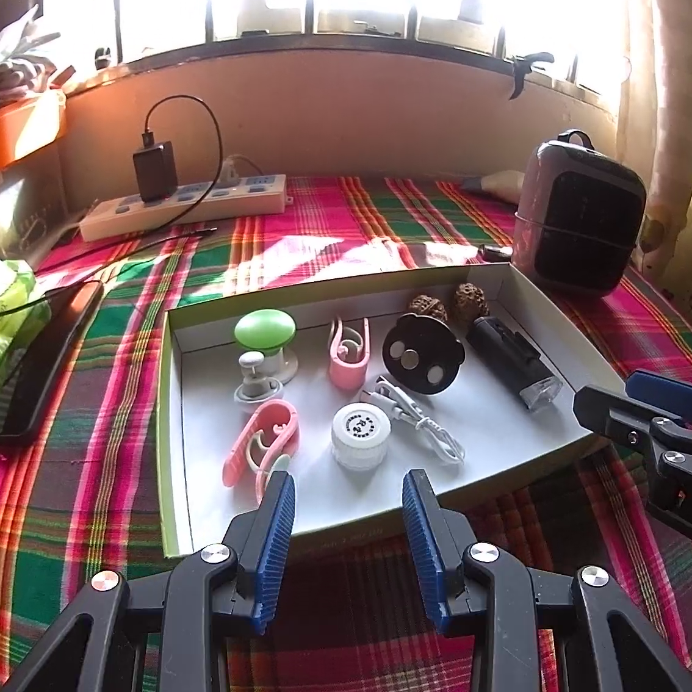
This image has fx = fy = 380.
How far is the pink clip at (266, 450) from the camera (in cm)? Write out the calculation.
Physical size ≈ 2.5 cm
Endpoints: (240, 434), (287, 463)
Apparent size = √((287 − 240)² + (463 − 434)²) = 55 px
Depth = focal length × physical size / apparent size = 380 × 2.5 / 55 = 17.3 cm
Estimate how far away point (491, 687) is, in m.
0.04
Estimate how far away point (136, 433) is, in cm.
18.3
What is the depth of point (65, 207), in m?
0.41
